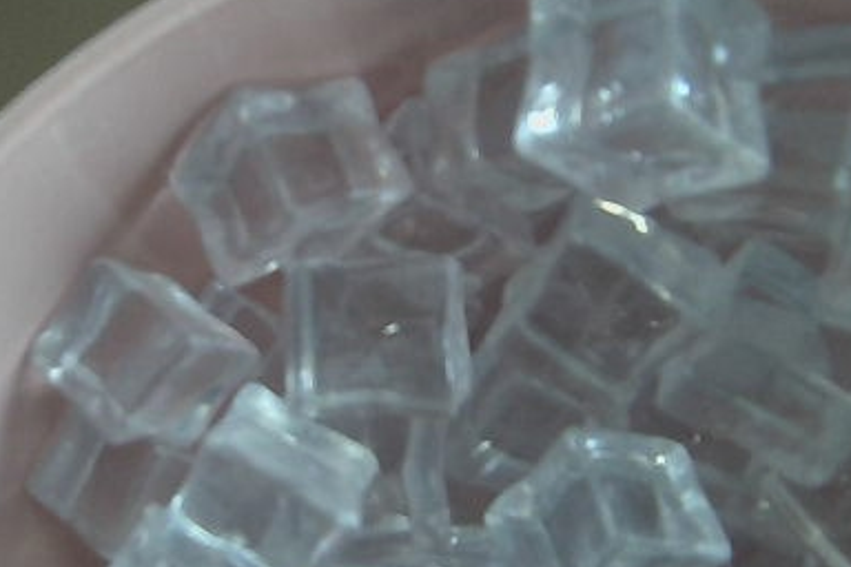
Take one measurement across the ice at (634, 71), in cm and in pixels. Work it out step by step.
Actual size ≈ 2.7 cm
Opposite edges: (531, 70), (762, 73)
Apparent size = √((762 − 531)² + (73 − 70)²) = 231 px
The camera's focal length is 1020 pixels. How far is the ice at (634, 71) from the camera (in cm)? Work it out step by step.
Distance = focal length × actual size / apparent size = 1020 × 2.7 / 231 = 11.9 cm
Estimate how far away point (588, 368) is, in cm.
14.7
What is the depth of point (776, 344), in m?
0.139
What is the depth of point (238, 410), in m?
0.150
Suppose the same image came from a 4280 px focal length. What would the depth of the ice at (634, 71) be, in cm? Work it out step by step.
Distance = focal length × actual size / apparent size = 4280 × 2.7 / 231 = 50.0 cm
